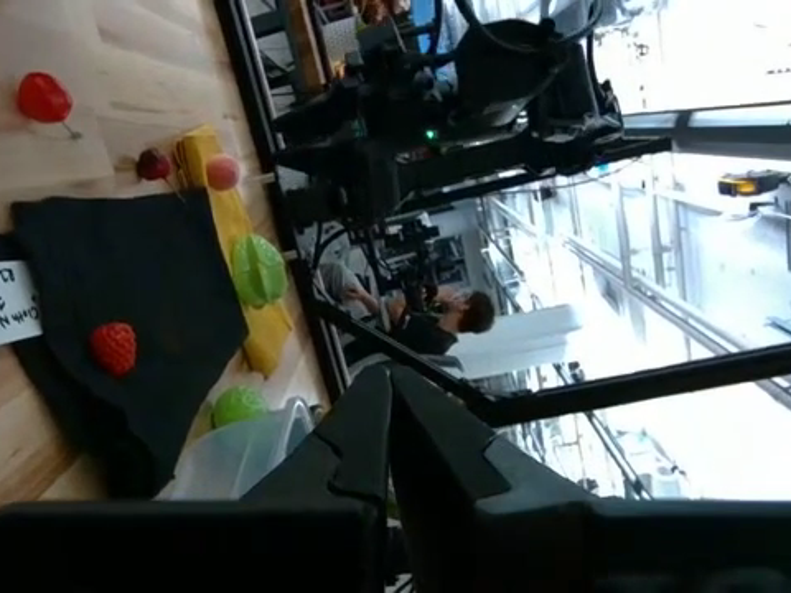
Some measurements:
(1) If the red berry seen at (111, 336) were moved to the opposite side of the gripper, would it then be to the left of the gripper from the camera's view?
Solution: no
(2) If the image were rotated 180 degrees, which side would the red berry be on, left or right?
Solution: right
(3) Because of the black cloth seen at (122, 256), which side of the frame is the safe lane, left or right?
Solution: right
